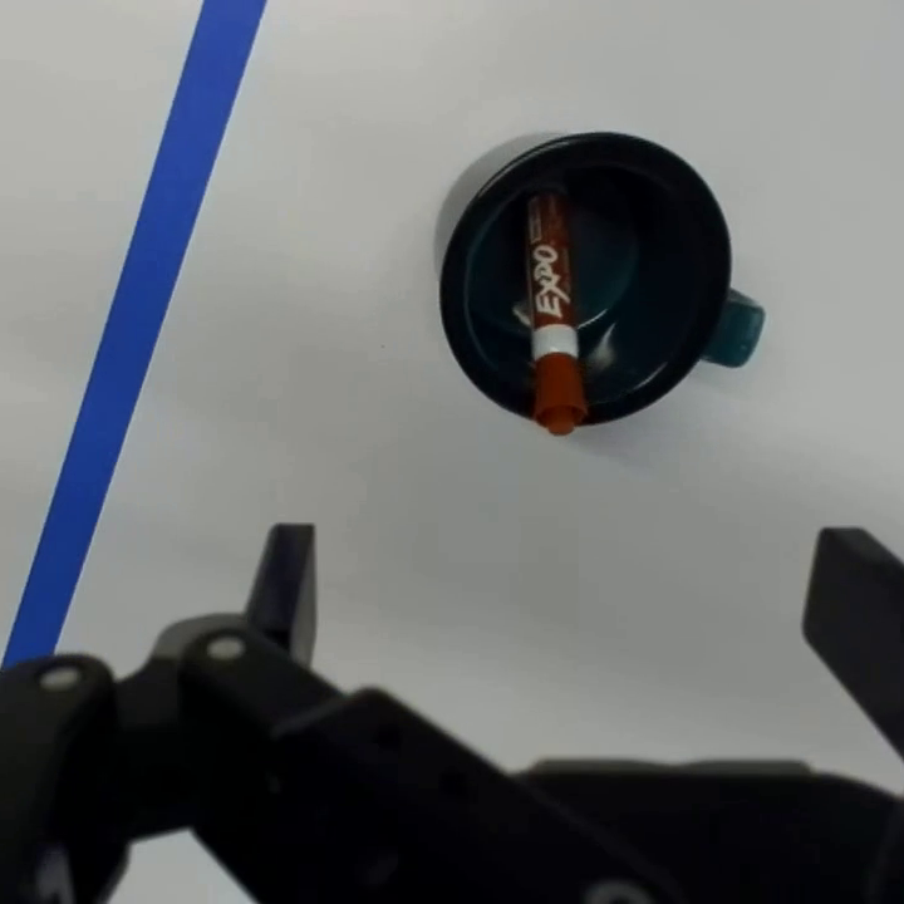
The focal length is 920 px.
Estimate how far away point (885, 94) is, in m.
0.386
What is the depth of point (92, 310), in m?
0.419
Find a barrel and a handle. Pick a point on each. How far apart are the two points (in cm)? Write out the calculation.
Barrel: at (551, 258), depth ≈ 35.1 cm
Handle: at (736, 329), depth ≈ 35.0 cm
Offset across the image ≈ 7.5 cm
Depth offset = 35.1 - 35.0 = 0.1 cm
Total distance = √(offset across the image² + depth offset²) = √(7.5² + 0.1²) = 7.5 cm
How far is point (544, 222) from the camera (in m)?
0.359
